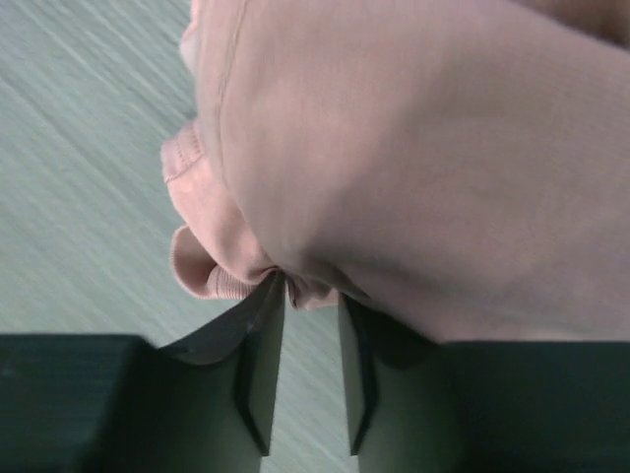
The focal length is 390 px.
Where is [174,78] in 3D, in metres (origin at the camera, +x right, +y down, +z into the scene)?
(-0.059, -0.066, 0.160)

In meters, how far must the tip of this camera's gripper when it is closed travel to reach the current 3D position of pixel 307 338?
0.048

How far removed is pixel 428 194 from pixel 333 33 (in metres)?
0.052

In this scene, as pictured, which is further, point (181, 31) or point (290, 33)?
point (181, 31)

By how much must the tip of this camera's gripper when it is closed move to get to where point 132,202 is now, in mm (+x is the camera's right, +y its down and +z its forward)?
(-85, -34, 34)

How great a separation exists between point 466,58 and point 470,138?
0.82 inches

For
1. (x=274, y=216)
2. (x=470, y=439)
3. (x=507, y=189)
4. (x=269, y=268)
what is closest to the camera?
(x=470, y=439)

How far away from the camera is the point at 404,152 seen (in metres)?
0.101

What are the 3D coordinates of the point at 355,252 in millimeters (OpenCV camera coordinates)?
(11, 5, 110)

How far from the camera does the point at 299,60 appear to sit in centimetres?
10.7

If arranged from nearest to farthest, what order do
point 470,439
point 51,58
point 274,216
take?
point 470,439, point 274,216, point 51,58

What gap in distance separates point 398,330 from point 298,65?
2.97 inches

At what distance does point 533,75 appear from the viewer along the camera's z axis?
97mm

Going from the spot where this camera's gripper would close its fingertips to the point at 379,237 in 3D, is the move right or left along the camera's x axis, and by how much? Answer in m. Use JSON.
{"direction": "right", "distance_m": 0.020}

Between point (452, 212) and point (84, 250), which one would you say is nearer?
point (452, 212)

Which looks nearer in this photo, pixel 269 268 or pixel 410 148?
pixel 410 148

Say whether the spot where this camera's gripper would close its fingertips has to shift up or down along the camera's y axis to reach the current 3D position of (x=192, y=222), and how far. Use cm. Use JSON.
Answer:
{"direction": "up", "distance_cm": 2.3}

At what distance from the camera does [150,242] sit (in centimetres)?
18.8

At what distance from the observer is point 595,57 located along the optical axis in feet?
0.310

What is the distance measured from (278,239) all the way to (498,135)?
0.069 meters

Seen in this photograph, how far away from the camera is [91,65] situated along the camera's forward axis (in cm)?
16.6

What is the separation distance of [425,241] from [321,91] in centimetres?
5.0

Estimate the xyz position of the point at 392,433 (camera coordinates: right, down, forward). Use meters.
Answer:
(0.012, 0.031, 0.060)

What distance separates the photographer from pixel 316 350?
0.186 metres

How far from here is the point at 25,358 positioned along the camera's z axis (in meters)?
0.034

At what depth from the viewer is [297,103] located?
108 millimetres
